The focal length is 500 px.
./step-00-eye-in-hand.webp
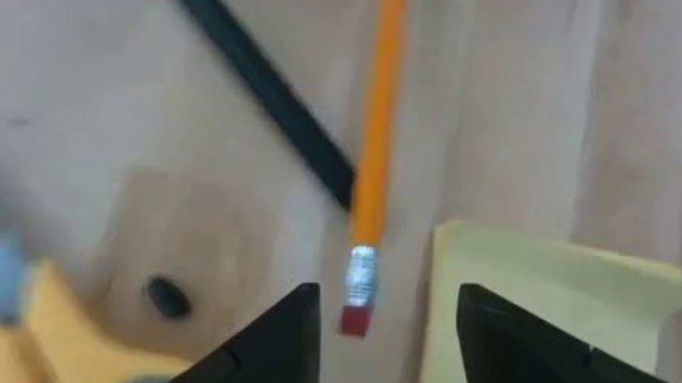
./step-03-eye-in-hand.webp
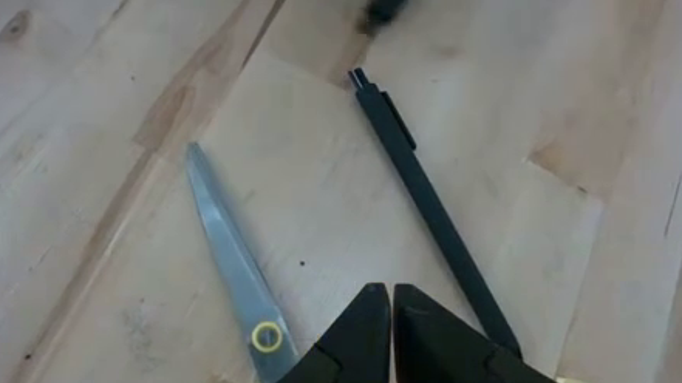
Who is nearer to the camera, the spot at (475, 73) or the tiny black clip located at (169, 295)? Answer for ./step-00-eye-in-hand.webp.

the tiny black clip located at (169, 295)

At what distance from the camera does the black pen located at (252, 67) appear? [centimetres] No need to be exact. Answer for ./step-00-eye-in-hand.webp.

15 cm

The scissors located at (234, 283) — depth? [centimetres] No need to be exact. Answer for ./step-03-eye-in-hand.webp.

19 cm

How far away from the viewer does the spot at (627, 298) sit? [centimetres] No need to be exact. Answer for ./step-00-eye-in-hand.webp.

17 cm

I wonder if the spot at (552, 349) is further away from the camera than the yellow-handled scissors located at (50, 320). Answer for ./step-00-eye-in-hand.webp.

no

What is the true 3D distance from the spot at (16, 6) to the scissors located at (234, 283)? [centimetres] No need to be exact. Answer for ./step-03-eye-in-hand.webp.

14 cm

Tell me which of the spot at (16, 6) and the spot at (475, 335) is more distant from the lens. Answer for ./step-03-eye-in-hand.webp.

the spot at (16, 6)

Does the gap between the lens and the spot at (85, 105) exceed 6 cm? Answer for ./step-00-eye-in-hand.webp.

yes

